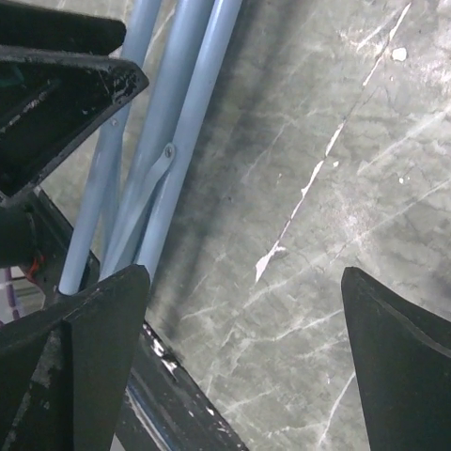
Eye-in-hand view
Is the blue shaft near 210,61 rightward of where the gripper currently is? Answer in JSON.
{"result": false}
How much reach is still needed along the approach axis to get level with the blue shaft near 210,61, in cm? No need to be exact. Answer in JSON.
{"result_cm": 13}
